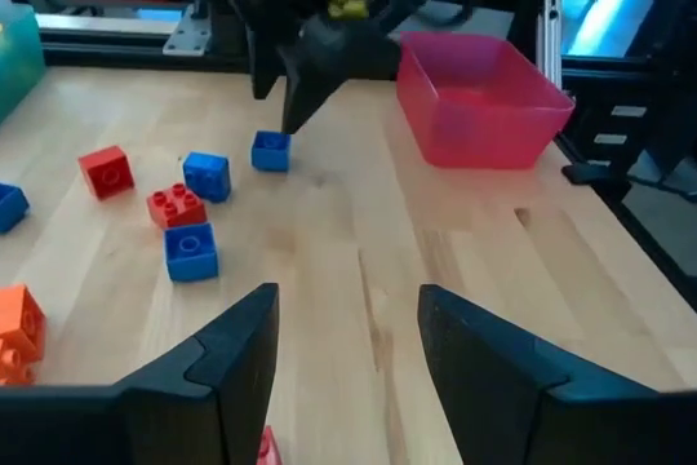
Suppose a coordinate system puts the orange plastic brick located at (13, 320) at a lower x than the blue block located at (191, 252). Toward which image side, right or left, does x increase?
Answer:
right
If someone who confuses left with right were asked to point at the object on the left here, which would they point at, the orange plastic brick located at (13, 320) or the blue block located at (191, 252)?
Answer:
the blue block
